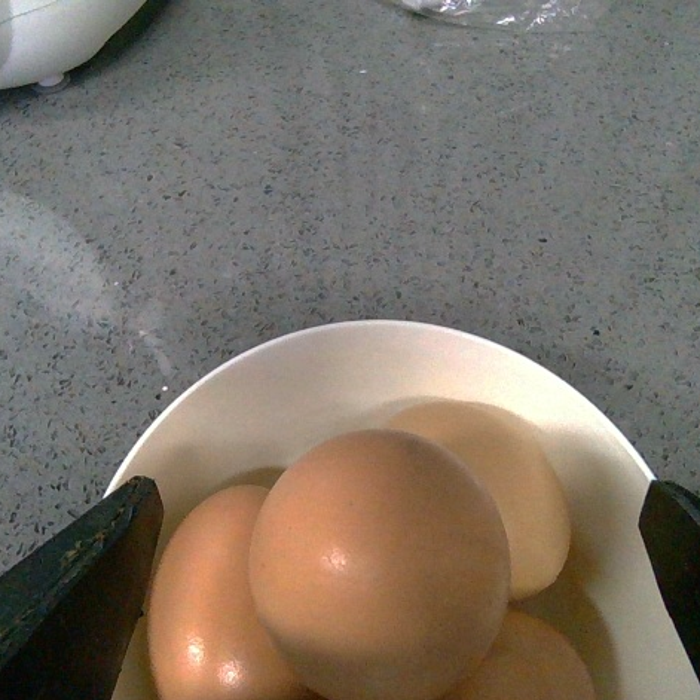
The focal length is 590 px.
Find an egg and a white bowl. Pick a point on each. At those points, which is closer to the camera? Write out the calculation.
Egg: pixel (379, 561), depth ~ 8.0 cm
White bowl: pixel (314, 385), depth ~ 14.7 cm
Compare the depths: 8.0 < 14.7
Closer: egg
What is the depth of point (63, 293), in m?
0.214
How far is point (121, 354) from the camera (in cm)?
19.8
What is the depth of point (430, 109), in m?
0.265
